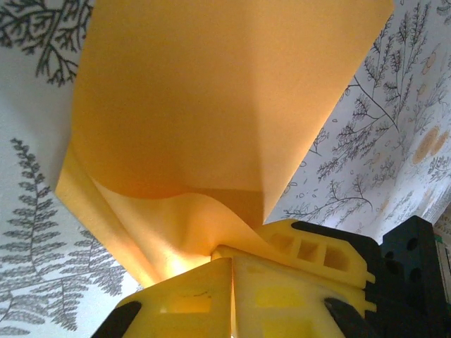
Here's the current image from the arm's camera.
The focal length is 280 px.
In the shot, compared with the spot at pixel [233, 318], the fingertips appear higher.
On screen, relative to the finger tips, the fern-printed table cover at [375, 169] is higher.
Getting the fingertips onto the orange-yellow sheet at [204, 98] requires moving 0.9 centimetres left, 5.4 centimetres up and 1.7 centimetres forward.
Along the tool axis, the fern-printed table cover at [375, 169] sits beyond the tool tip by 11.7 centimetres.
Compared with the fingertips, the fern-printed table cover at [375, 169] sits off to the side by 10.9 centimetres right.
